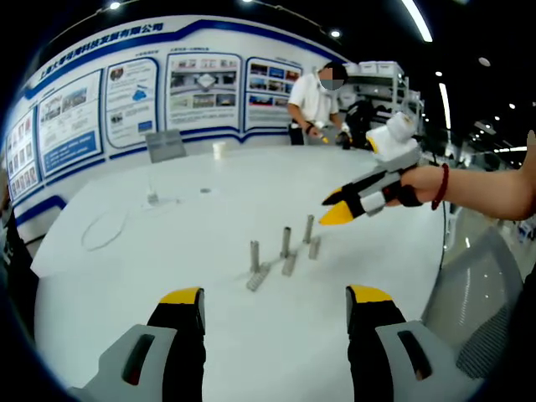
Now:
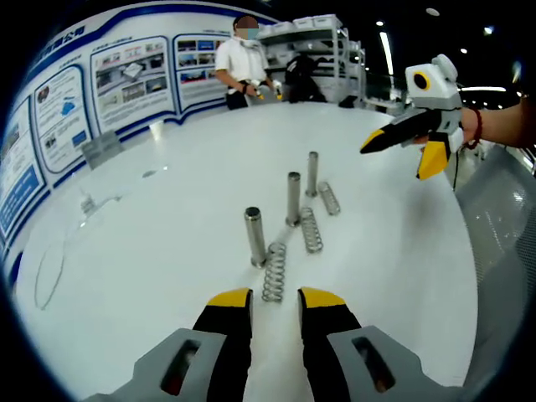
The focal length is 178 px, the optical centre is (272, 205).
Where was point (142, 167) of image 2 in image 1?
[201, 182]
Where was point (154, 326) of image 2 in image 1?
[184, 282]
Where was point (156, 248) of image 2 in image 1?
[199, 244]
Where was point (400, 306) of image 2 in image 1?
[320, 325]
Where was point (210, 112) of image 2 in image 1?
[270, 139]
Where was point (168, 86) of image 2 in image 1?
[236, 104]
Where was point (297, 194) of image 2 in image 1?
[288, 241]
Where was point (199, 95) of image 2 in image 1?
[264, 119]
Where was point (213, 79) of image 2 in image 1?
[279, 108]
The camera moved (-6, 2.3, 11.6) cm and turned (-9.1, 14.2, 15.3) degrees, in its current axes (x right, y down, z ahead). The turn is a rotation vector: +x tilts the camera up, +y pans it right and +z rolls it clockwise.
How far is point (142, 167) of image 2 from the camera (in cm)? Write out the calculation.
Same point in image 1: (201, 182)
Lens distortion: too large to triangulate
Depth by eye ≈ 37.9 cm
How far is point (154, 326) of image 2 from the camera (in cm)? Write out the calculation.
Same point in image 1: (184, 282)
Lens distortion: too large to triangulate
Depth by eye ≈ 9.7 cm
